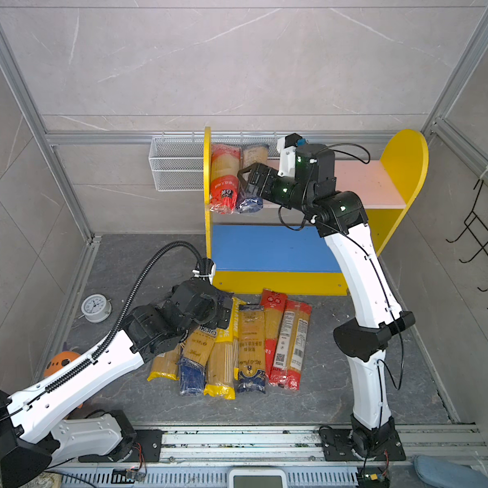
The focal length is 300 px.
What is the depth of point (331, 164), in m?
0.522
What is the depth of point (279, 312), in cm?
96.8
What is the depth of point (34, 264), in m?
0.915
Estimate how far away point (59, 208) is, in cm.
107.2
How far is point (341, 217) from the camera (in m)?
0.505
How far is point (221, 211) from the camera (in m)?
0.691
